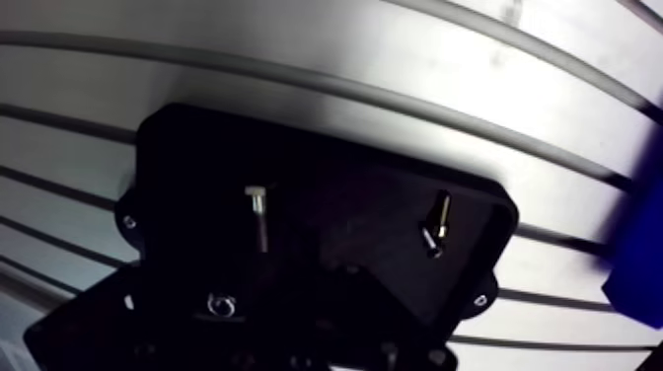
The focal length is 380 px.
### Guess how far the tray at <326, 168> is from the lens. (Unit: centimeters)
18.8 cm

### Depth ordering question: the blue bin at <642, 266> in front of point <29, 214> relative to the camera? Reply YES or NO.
YES

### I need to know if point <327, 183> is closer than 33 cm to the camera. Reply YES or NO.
YES

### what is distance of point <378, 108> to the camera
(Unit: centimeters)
17.6 cm

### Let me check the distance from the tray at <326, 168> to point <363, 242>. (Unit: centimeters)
4.8 cm

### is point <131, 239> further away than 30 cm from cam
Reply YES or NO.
NO

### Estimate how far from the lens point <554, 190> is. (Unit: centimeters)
19.2 cm

